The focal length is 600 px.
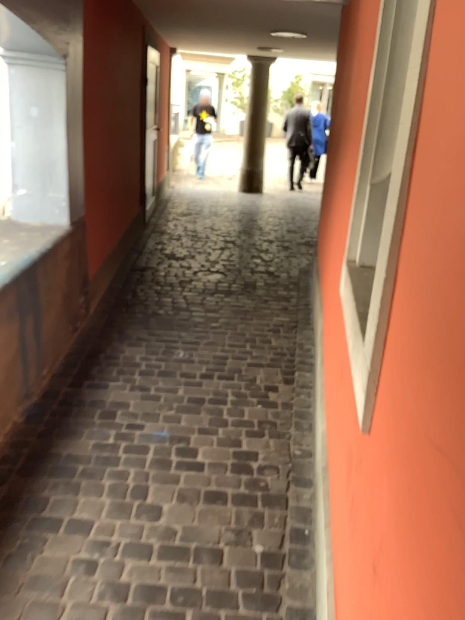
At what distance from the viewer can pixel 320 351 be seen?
7.74ft

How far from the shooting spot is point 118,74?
4.60 m

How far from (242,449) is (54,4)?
87.9 inches

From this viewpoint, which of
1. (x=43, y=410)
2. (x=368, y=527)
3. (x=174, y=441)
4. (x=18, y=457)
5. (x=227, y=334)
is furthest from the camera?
(x=227, y=334)

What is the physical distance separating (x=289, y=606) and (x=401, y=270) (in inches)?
45.7

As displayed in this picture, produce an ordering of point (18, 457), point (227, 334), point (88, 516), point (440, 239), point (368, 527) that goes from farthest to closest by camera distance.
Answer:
point (227, 334)
point (18, 457)
point (88, 516)
point (368, 527)
point (440, 239)

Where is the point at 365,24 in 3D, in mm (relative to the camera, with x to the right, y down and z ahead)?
(585, -1260, 2644)

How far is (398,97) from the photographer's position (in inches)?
57.3

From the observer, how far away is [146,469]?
7.51ft

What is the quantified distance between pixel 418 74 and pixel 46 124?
2656mm

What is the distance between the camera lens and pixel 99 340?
351 cm

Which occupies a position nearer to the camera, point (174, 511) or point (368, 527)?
point (368, 527)

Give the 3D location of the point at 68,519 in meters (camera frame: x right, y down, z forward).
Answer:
(-0.54, 0.69, 1.99)

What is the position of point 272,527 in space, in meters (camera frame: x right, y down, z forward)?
(0.14, 0.73, 2.02)

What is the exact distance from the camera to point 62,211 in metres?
3.37

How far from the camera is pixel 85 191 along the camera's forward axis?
11.5 ft

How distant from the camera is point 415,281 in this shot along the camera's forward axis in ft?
2.78

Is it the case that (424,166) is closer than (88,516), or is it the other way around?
(424,166)

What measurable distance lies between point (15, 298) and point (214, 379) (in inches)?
43.7

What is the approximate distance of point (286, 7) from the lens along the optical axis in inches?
178

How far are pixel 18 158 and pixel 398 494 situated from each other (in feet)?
9.57

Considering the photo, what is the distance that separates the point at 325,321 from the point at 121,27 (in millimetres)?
3220

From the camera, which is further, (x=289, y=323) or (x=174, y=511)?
(x=289, y=323)
